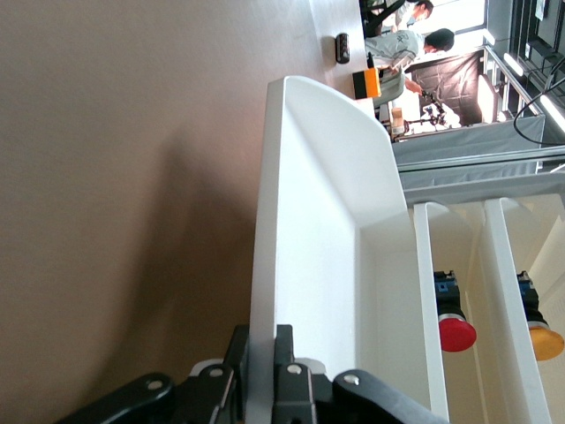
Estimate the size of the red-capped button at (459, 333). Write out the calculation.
Physical size ~ 3.0 cm
Edge pixels: (440, 336), (475, 332)
Apparent size = sqrt((475 - 440)**2 + (336 - 332)**2) = 35 px
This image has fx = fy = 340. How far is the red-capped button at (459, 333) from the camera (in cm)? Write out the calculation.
Distance from the camera = focal length * physical size / apparent size = 340 * 3.0 / 35 = 29.1 cm
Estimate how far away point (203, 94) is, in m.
0.268
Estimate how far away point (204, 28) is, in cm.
27.6
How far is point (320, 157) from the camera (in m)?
0.294
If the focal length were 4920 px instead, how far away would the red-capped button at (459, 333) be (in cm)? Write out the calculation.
Distance from the camera = focal length * physical size / apparent size = 4920 * 3.0 / 35 = 421.7 cm
